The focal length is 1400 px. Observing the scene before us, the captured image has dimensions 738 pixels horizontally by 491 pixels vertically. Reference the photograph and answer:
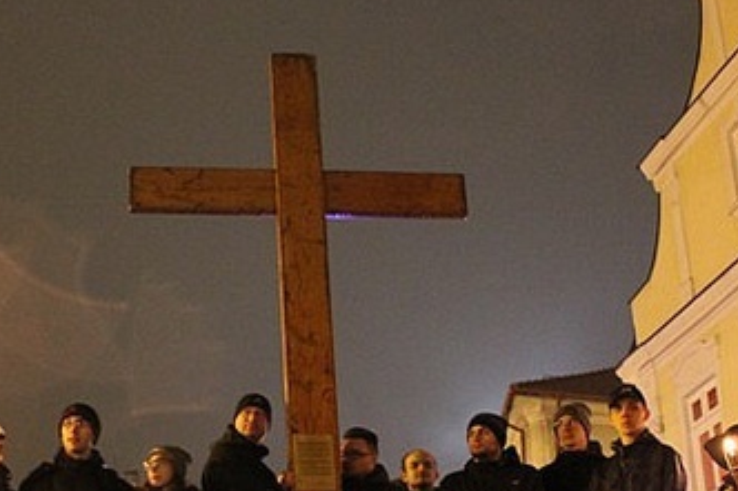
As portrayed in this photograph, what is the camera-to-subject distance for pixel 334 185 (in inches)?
304

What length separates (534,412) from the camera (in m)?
42.0

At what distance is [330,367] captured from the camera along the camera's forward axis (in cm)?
706

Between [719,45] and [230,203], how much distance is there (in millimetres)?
15467

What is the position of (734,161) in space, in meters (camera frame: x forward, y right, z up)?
(20.59, 5.28, 1.20)

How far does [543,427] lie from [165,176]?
1396 inches

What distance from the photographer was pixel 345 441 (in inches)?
326

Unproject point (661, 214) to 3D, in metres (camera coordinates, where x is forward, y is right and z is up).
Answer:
(22.66, 4.67, 0.48)

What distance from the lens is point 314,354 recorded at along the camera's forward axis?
23.1 feet

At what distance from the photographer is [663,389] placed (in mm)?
22078

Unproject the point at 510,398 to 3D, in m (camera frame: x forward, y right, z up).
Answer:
(42.43, 4.28, -4.67)

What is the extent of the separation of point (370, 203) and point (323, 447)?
152 centimetres

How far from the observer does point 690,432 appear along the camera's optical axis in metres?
21.2

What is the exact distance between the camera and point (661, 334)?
21.9m

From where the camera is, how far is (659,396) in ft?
72.7
